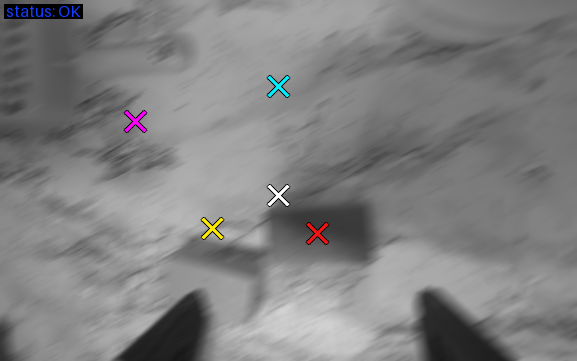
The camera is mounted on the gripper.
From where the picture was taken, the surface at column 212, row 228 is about 16.7 cm away.
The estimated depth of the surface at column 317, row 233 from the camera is 13.2 cm.
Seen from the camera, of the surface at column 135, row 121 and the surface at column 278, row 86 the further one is the surface at column 135, row 121.
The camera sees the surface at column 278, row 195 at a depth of 15.3 cm.
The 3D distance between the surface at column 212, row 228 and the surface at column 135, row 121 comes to 9.2 cm.
